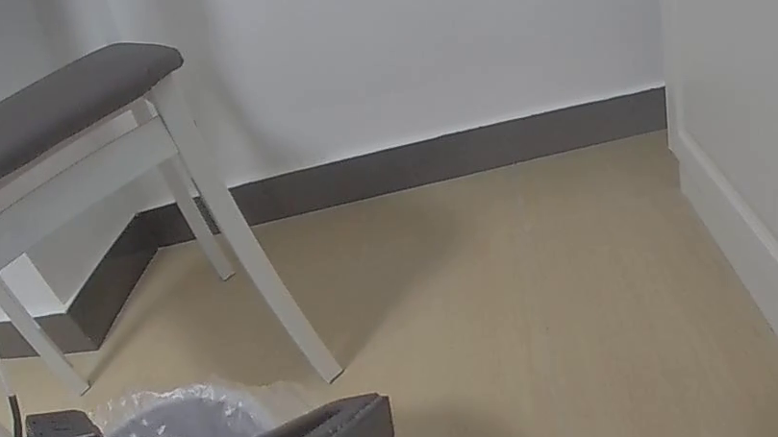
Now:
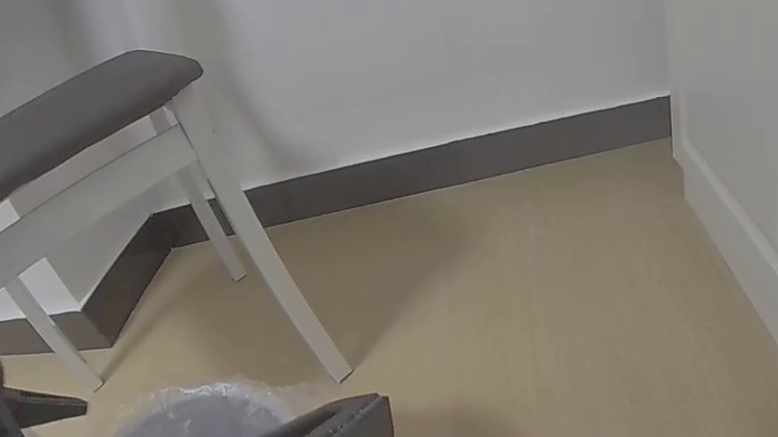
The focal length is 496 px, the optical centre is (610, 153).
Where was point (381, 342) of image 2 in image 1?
[371, 341]
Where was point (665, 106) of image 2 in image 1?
[659, 97]
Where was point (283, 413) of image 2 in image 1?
[262, 415]
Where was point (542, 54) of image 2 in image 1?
[534, 45]
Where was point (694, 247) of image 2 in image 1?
[691, 241]
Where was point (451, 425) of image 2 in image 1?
[444, 427]
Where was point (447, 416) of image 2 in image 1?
[440, 417]
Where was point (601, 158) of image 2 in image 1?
[594, 152]
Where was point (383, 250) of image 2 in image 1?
[372, 247]
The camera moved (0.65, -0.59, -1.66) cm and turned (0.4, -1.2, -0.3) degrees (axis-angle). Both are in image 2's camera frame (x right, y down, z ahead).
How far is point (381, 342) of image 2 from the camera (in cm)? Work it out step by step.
Match in image 1: (371, 341)
Lens distortion: too large to triangulate
Depth ~ 62.6 cm
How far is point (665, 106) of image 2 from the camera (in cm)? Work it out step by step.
Match in image 1: (659, 97)
Lens distortion: small
With the camera's turn undone = (659, 97) rotated by (-0.4, 1.2, 0.3) degrees = (670, 101)
Disparity in x = 670 - 665 = 5 px, too small to triangulate
Depth ~ 97.4 cm
